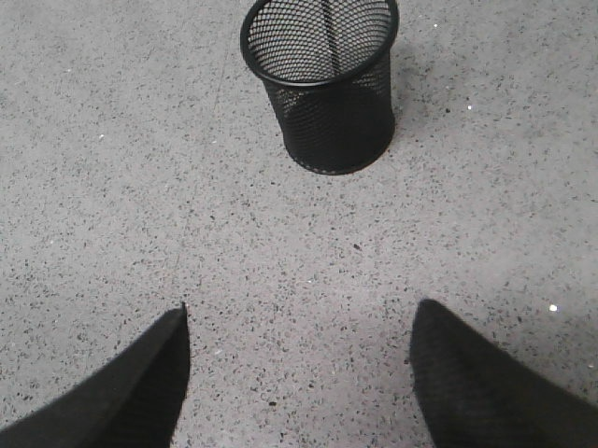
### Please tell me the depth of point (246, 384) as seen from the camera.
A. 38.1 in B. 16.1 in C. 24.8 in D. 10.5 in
D.

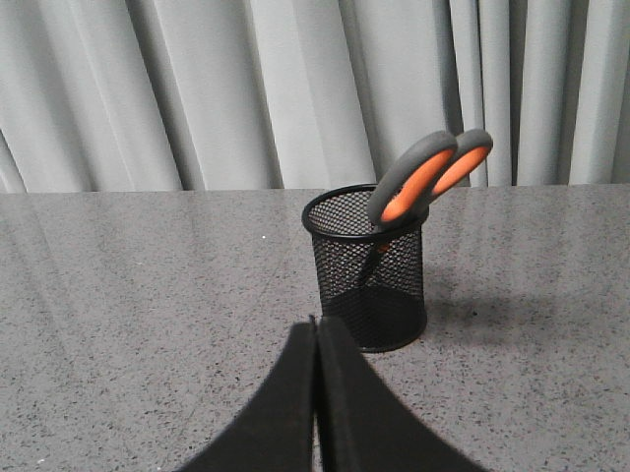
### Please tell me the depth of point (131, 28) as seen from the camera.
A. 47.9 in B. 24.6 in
B.

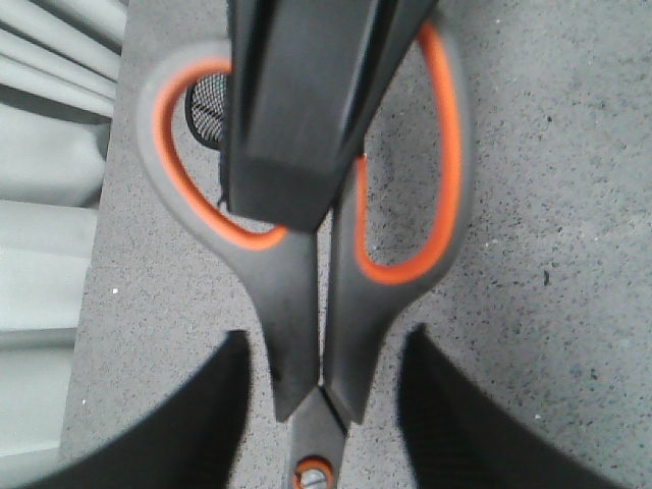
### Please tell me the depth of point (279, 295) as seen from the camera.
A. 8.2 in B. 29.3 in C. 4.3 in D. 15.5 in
C.

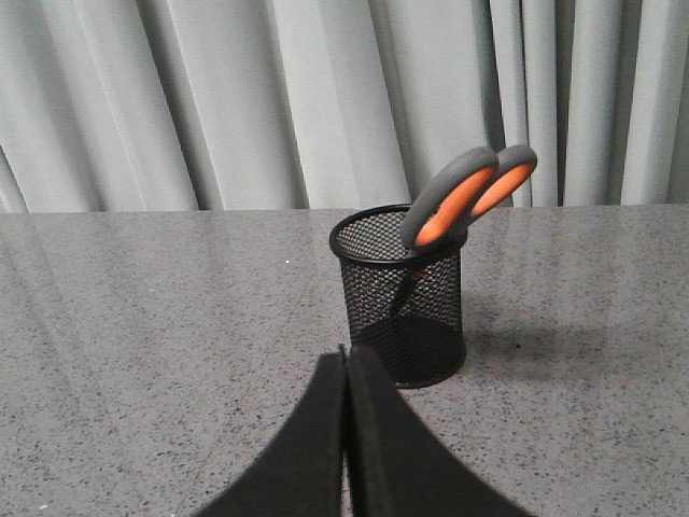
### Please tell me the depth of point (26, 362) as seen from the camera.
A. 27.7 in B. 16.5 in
B.

